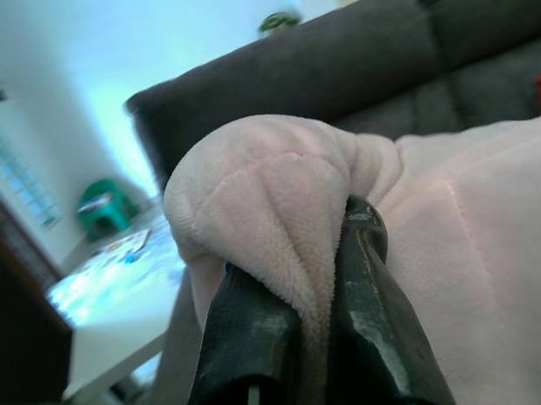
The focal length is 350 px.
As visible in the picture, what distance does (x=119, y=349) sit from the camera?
93.4 cm

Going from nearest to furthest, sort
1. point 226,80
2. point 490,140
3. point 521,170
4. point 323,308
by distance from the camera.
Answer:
point 323,308 < point 521,170 < point 490,140 < point 226,80

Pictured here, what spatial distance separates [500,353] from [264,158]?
0.233ft

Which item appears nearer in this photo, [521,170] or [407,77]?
[521,170]

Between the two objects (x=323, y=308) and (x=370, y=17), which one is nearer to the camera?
(x=323, y=308)

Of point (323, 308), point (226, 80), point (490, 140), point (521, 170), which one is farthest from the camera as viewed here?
point (226, 80)

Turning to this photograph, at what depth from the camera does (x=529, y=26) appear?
29.03 inches

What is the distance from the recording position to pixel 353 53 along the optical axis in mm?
717

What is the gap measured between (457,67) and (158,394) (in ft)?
2.761

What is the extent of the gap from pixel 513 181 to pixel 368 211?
4.9cm

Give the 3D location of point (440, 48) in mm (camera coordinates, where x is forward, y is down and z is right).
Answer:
(749, -336, 371)

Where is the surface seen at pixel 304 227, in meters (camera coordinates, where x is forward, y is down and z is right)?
(0.061, 0.004, 0.006)

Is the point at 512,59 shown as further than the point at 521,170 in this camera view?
Yes

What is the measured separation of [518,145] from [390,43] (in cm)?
71.1

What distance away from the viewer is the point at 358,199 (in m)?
0.089

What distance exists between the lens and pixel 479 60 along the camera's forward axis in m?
0.760

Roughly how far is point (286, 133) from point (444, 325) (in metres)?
0.060

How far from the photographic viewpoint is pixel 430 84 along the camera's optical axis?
766 millimetres

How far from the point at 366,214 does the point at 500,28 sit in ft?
2.898

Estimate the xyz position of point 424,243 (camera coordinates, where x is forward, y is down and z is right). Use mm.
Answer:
(96, 11, 43)

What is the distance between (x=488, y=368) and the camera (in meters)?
0.078

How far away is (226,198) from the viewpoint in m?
0.063

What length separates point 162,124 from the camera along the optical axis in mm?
724
